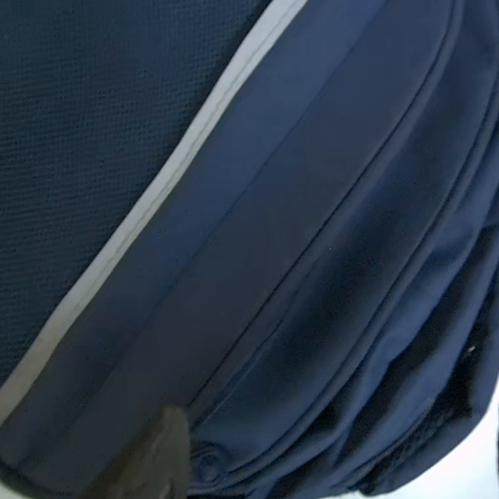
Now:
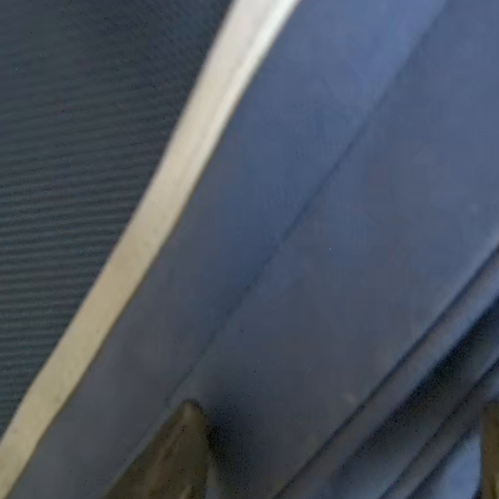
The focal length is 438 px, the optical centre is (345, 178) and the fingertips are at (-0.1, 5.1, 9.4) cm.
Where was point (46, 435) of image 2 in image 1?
[61, 344]
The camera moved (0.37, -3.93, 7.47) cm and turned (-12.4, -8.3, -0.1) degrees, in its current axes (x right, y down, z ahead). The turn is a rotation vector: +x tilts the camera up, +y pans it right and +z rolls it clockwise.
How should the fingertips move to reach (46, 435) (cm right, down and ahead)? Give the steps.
In image 1: (61, 344)
Lens distortion: small
Corrected for the turn = (61, 344) rotated by (12.4, 8.3, 0.1) degrees = (156, 234)
Shift in y = 234 - 435 = -201 px
Pixels from centre = 234 - 178 = 56 px
Depth = (focal length · move down - pixels from centre · move ahead) / shift = (438 · (-3.93) - 56 · 7.47) / (-201) = (-1721.34 - 418.32) / (-201) = -2139.66 / (-201) = 10.6 cm
Right of the camera ≈ -7.3 cm
Down from the camera ≈ 5.9 cm
From the fingertips = (right, down, depth) - fingertips = (-7.3, 5.9, 10.6) - (-0.1, 5.1, 9.4) = (-7.2, 0.8, 1.2) cm
Between the fingers? no
